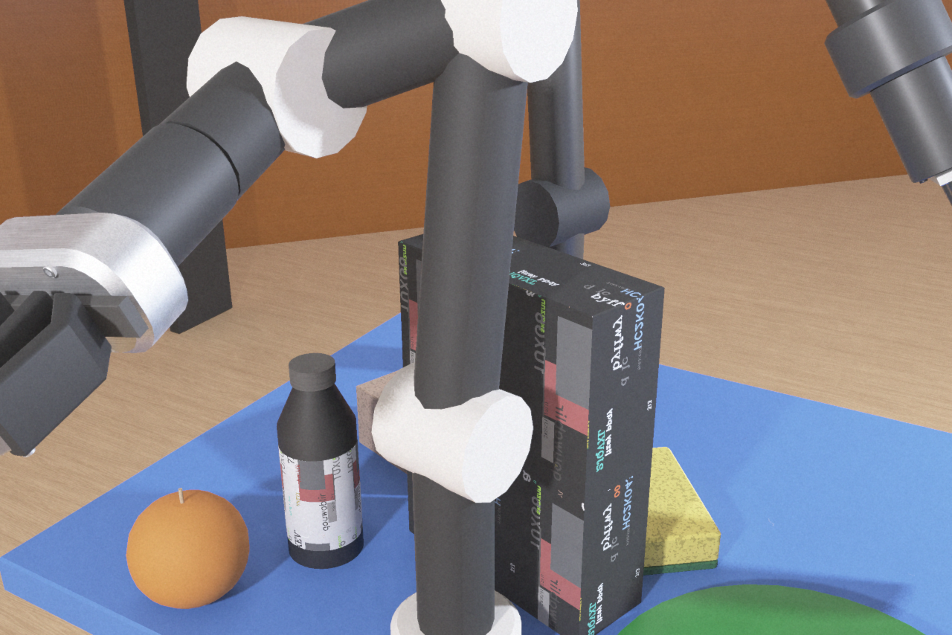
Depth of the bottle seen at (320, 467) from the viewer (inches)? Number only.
26.0
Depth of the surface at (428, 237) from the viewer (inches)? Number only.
19.7
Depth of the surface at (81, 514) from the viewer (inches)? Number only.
29.7
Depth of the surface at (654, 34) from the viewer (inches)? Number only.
149.3
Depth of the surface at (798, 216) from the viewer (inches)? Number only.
153.5
